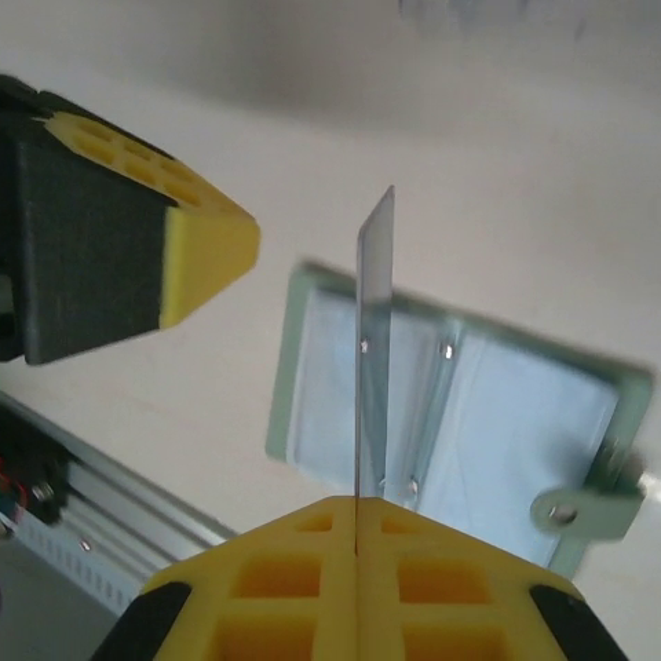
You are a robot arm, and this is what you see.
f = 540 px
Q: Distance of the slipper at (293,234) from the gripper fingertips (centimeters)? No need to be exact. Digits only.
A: not in this picture
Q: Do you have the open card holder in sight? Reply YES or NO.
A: YES
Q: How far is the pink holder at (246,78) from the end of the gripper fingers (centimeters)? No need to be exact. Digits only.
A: no pink holder in this image
